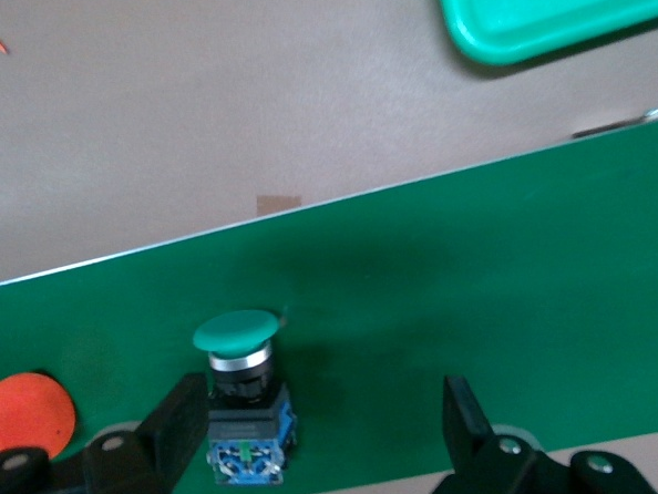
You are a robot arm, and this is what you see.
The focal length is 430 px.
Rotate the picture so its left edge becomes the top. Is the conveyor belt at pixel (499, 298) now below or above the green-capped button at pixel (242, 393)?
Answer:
Below
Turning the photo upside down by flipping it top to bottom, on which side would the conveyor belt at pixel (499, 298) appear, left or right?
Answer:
Right
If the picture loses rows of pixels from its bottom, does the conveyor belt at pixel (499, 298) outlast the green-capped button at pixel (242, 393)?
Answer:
Yes
